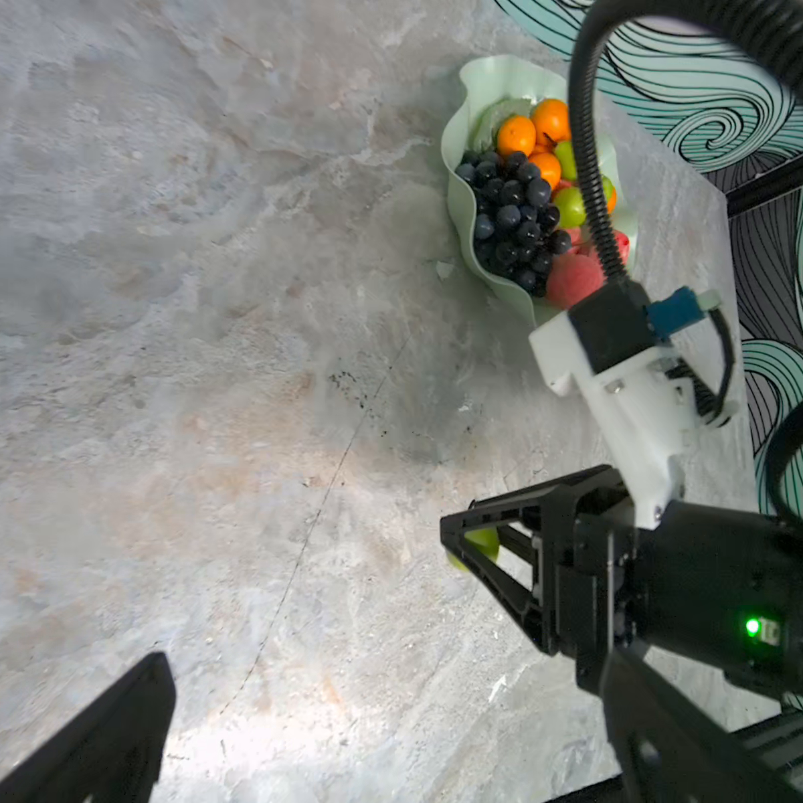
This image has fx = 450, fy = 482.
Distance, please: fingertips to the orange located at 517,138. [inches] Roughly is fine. 16 inches
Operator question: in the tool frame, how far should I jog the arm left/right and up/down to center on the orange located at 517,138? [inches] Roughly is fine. right 4 inches, then up 4 inches
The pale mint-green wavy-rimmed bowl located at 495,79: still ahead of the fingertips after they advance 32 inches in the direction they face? no
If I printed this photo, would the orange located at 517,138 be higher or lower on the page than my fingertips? higher
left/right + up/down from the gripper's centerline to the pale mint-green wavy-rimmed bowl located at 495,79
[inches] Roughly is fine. right 4 inches, then up 6 inches
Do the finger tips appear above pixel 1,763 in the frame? yes
